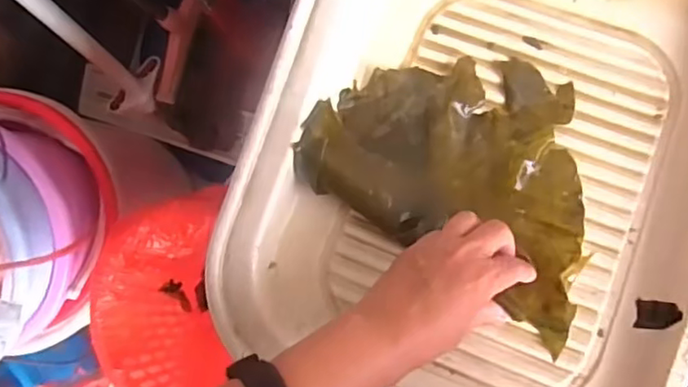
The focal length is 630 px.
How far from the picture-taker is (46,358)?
3.502ft

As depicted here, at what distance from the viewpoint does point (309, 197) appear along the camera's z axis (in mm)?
518

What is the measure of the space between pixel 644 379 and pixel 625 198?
0.452ft

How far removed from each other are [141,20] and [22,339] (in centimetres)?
76.2

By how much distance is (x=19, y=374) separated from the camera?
1016 mm

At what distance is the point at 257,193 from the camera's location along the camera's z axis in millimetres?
479

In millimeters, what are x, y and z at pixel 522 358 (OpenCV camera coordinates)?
(134, 124, 473)

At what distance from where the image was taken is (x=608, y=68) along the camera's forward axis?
53.0cm

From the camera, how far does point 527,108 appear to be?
0.514m

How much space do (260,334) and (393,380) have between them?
127 millimetres

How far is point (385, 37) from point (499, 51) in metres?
0.098

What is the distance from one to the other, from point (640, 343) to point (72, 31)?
3.022 ft

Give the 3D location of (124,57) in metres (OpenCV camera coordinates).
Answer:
(-0.468, -0.289, 1.337)

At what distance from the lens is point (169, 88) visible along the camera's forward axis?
1158mm

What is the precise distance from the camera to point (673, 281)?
0.475 metres

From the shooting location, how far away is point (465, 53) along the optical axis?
1.762 ft

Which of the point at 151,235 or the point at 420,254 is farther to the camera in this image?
the point at 151,235

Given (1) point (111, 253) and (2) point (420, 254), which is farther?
(1) point (111, 253)

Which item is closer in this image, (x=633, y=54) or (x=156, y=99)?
(x=633, y=54)

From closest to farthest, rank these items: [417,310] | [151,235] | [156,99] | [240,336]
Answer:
[417,310] → [240,336] → [151,235] → [156,99]

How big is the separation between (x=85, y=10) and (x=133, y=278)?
683 millimetres

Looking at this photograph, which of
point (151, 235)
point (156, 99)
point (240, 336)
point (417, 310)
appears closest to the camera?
point (417, 310)

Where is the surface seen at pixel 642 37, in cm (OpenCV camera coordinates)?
(25.1, -13.1, 52.8)
